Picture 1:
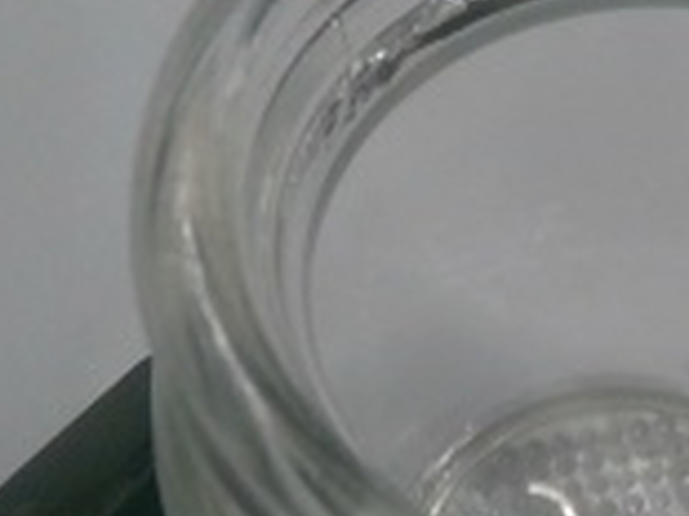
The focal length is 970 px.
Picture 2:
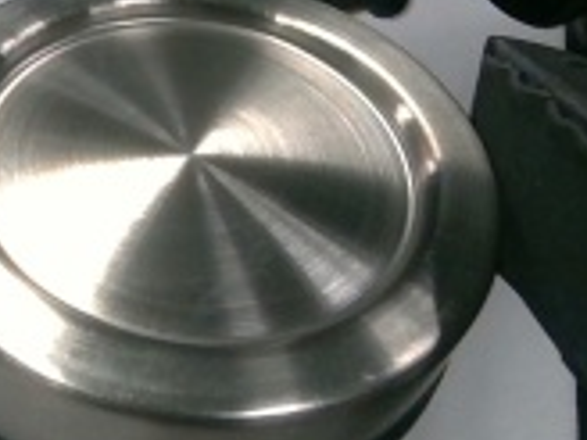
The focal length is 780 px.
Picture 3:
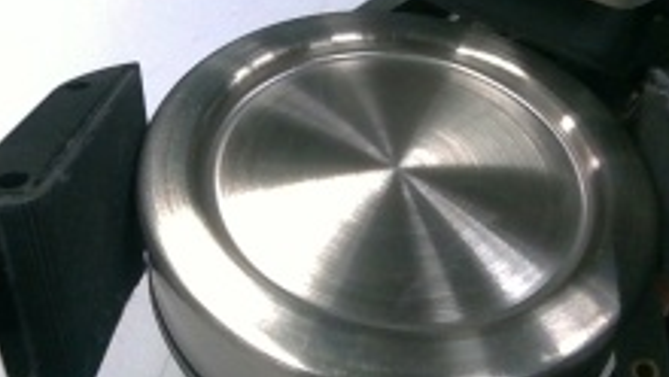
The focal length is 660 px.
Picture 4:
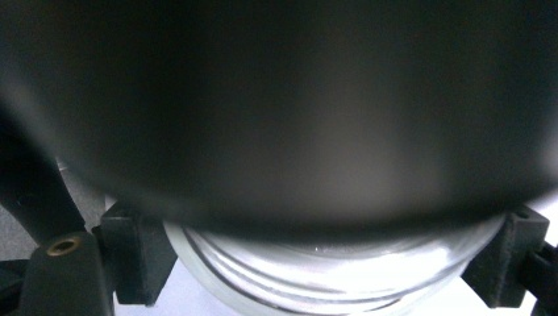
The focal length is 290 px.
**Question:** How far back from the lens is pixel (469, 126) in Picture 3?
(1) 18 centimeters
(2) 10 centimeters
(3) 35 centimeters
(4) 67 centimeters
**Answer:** (2) 10 centimeters

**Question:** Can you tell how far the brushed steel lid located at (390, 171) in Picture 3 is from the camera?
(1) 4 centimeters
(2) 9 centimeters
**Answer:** (2) 9 centimeters

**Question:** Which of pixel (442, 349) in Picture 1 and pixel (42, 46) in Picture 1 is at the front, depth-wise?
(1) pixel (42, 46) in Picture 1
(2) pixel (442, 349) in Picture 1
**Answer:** (2) pixel (442, 349) in Picture 1

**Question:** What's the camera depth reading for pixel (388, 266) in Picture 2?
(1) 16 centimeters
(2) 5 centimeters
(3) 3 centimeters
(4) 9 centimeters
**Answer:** (4) 9 centimeters

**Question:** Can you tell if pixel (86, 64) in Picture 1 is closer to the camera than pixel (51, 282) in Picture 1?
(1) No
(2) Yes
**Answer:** (1) No

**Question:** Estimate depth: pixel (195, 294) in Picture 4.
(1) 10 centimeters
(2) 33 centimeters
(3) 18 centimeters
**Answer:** (3) 18 centimeters

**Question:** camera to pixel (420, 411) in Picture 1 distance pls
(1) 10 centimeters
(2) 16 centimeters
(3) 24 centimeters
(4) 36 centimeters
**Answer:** (2) 16 centimeters

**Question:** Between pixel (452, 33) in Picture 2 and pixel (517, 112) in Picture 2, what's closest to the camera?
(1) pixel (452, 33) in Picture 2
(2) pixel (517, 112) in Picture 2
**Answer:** (2) pixel (517, 112) in Picture 2

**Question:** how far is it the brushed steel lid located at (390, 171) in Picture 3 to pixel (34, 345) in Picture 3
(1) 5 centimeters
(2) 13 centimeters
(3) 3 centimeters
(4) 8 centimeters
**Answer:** (1) 5 centimeters

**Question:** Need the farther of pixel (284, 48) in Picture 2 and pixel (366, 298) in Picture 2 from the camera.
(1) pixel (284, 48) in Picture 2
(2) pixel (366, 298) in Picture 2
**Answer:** (1) pixel (284, 48) in Picture 2

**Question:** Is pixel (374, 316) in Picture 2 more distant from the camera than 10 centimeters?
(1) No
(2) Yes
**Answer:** (1) No

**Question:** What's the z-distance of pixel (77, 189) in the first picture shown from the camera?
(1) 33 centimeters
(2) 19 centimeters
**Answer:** (2) 19 centimeters

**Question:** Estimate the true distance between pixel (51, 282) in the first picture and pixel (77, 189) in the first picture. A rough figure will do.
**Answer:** 2 centimeters

